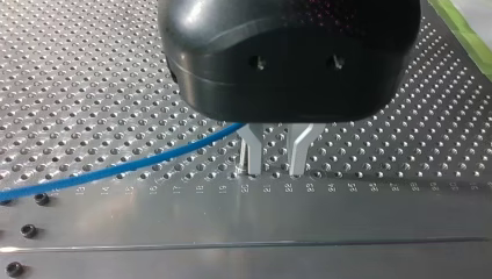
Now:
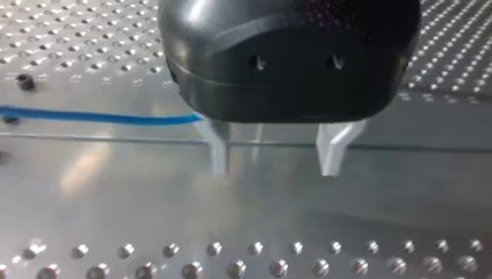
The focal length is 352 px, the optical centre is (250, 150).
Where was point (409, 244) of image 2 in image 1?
out of view
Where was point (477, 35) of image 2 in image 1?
[434, 109]
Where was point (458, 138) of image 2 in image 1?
[394, 229]
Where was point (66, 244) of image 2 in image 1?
out of view
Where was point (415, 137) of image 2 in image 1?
[356, 230]
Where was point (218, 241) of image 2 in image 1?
out of view
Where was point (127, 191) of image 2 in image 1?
out of view
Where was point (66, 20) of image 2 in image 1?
[74, 128]
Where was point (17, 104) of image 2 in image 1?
[37, 219]
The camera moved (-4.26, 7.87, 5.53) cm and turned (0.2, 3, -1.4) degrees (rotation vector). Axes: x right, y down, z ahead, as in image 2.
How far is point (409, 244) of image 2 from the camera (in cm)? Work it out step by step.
Match in image 1: out of view, so can't triangulate
Depth by eye ≈ 18.5 cm
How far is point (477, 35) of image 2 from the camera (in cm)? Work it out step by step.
Match in image 1: (434, 109)
Lens distortion: small
Without the rotation = (434, 109) rotated by (-0.2, -3, 1.4) degrees = (412, 115)
Parallax in y = 115 - 35 = 80 px
Pixels from centre = 115 - 150 = -35 px
Depth = (focal length · move down - pixels from centre · move ahead) / parallax = (352 · 7.87 - (-35) · 5.53) / 80 = (2770.24 - (-193.55)) / 80 = 2963.79 / 80 = 37.0 cm
